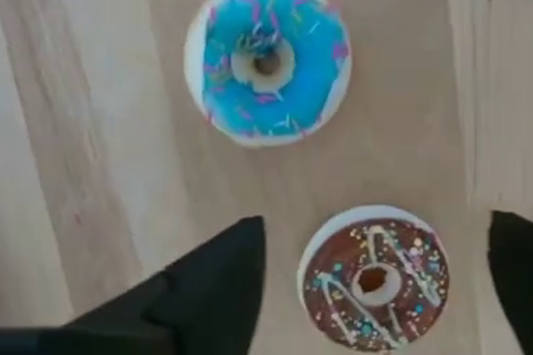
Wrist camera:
How far forward, along the gripper's axis, is the tiny brown sprinkled donut seen at (x=373, y=273) from the tips of the jaws? In mm, please. Roughly is fine.

27 mm

How does the arm need to move the fingertips, in the gripper frame, to reach the blue tiny donut seen at (x=267, y=41)? In mm, please. Roughly is fine.

29 mm left, 39 mm up, 36 mm forward

how far is the tiny brown sprinkled donut seen at (x=373, y=273) off the gripper line vertically in the hand cam
In mm, please. Roughly is fine.

34 mm down

Exercise: find the lateral displacement from the fingertips to the tiny brown sprinkled donut seen at (x=373, y=273). In mm, please. Roughly is fine.

3 mm right

